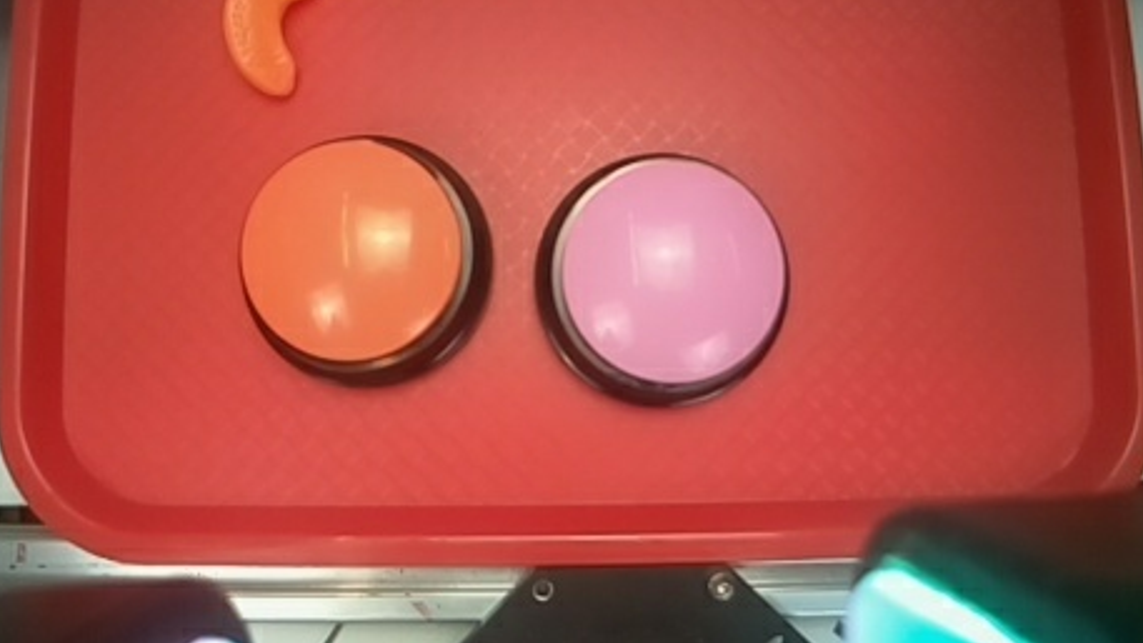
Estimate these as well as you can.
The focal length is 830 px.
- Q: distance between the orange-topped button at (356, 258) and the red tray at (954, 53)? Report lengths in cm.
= 23.4
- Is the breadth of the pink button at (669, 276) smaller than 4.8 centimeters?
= No.
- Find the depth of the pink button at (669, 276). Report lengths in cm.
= 27.8
